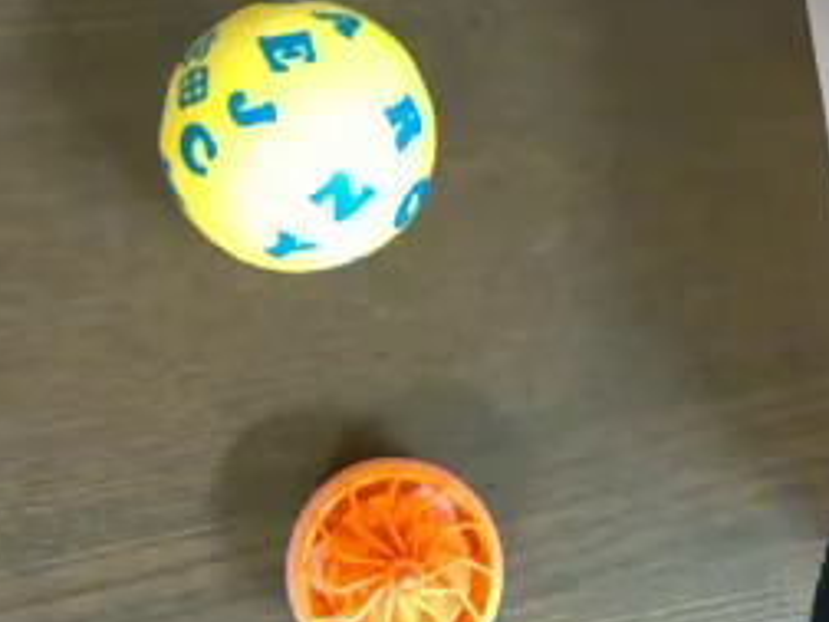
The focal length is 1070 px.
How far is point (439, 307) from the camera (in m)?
0.291
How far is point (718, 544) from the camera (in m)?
0.286
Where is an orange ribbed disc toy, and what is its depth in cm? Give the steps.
Pixel: (393, 551)
Opposite edges: (287, 570), (501, 570)
Apparent span = 501 - 287 = 214 px
True span ≈ 5.1 cm
Distance from the camera = focal length * true span / apparent span = 1070 * 5.1 / 214 = 25.5 cm
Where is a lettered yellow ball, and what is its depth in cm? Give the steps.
Pixel: (297, 110)
Opposite edges: (178, 194), (420, 73)
Apparent span = sqrt((420 - 178)^2 + (194 - 73)^2) = 271 px
True span ≈ 6.2 cm
Distance from the camera = focal length * true span / apparent span = 1070 * 6.2 / 271 = 24.5 cm
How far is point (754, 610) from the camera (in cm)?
28.3
